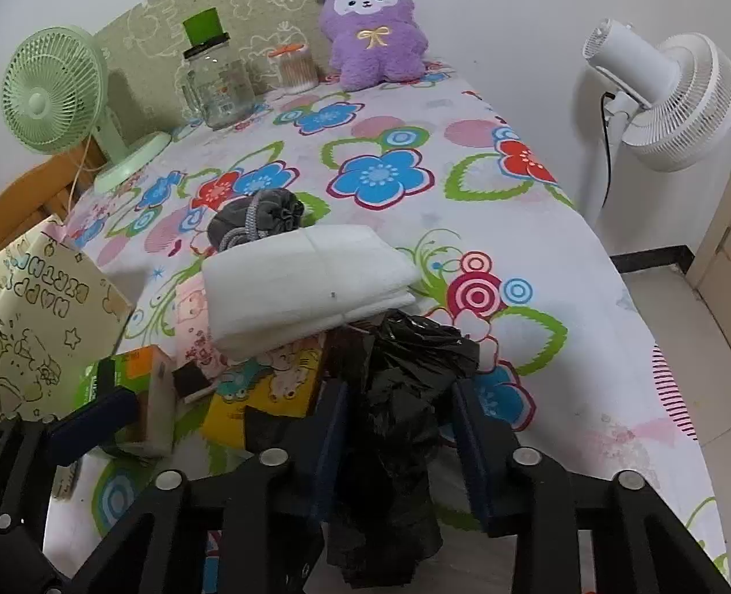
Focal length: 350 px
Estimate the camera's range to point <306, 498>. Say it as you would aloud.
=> Seven centimetres
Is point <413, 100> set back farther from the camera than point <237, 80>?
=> No
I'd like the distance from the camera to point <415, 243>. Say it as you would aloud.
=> Twenty centimetres
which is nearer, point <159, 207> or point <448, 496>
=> Point <448, 496>
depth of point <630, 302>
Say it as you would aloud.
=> Fourteen centimetres
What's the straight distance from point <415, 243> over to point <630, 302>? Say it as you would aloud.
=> Twelve centimetres
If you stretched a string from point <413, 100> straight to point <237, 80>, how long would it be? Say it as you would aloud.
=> Twenty-seven centimetres
